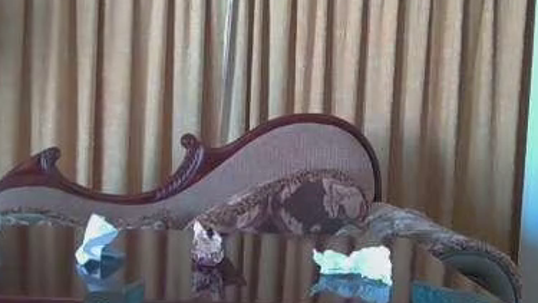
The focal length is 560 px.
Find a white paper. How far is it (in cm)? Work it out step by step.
Pixel: (370, 263)
Opposite edges: (319, 265), (390, 265)
Apparent size = 390 − 319 = 71 px
Physical size ≈ 11.1 cm
Distance from the camera = focal length × physical size ÷ apparent size = 560 × 11.1 ÷ 71 = 87.5 cm
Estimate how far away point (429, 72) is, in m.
2.96
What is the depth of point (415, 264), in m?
0.97
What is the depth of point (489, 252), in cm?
150.8
